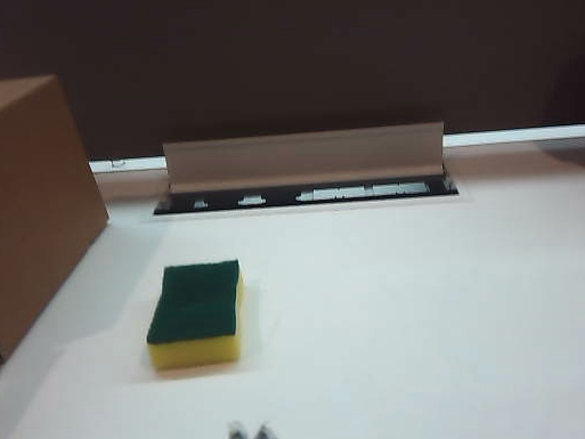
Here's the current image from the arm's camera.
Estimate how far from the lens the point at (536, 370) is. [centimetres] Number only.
37.8
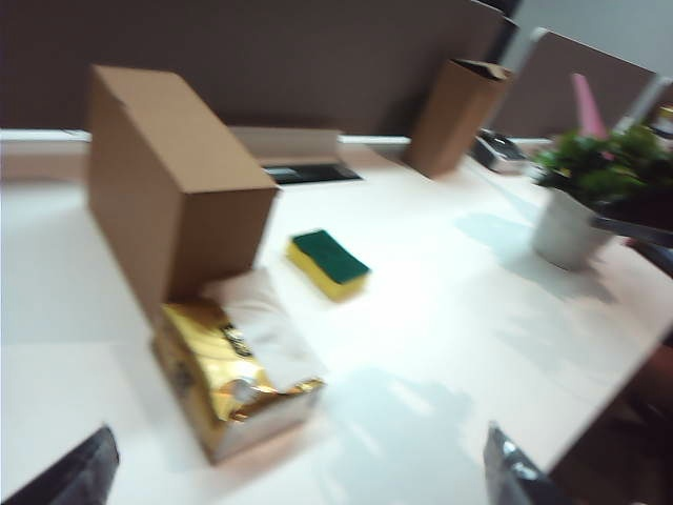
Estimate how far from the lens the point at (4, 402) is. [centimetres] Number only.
36.9
